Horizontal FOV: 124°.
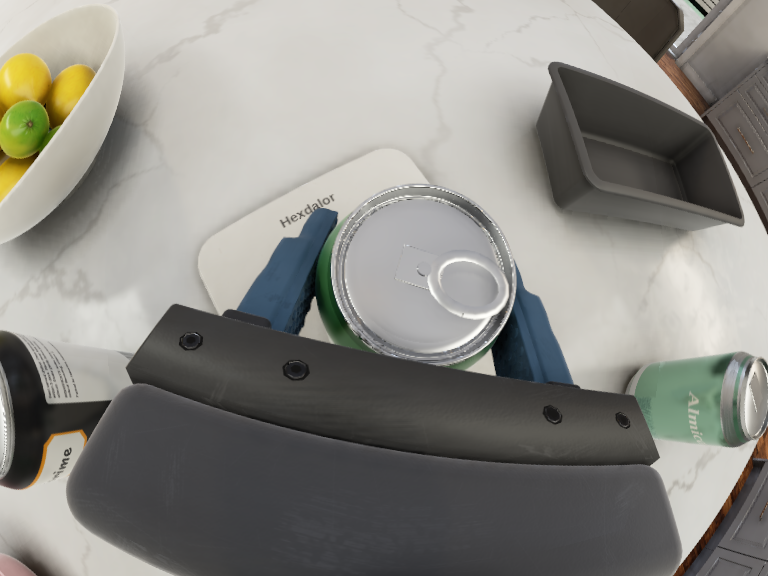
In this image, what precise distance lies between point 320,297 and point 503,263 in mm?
58

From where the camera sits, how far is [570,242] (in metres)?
0.270

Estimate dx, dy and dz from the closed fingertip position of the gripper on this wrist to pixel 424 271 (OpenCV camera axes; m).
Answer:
(0.000, 0.012, -0.051)

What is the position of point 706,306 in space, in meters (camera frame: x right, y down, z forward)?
(0.357, 0.020, 0.279)

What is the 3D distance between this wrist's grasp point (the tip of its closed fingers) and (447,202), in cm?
4.3

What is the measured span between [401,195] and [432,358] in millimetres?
51

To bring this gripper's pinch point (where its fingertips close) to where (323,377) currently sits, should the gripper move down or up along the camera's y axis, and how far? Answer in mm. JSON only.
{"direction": "down", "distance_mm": 32}

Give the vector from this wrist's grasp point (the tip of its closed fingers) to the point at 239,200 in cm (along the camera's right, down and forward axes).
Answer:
(-12.0, -4.9, 9.4)

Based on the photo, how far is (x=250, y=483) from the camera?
4.1 centimetres

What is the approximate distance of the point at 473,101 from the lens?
29.4cm

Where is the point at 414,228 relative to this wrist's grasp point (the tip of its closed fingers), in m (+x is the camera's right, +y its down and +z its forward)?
(-0.003, -0.001, -0.046)

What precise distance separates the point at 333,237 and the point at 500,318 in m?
0.056

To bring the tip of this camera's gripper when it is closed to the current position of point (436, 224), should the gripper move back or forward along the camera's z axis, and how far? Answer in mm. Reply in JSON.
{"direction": "back", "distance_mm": 45}

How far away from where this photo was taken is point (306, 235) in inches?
4.79

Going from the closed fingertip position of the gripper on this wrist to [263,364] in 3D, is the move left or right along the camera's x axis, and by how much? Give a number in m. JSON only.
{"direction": "left", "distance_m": 0.033}

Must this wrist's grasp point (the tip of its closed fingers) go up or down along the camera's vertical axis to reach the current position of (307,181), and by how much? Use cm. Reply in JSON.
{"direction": "up", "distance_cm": 6.3}

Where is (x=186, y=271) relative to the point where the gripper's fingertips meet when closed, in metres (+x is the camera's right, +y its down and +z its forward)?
(-0.154, 0.005, 0.078)

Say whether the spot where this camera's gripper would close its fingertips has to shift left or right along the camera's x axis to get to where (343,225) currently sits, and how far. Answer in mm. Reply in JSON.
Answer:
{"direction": "left", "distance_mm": 23}

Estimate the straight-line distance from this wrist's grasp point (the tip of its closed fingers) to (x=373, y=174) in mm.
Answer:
113

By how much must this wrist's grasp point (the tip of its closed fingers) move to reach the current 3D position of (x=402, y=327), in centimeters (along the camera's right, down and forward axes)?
(-0.7, 2.8, -5.4)
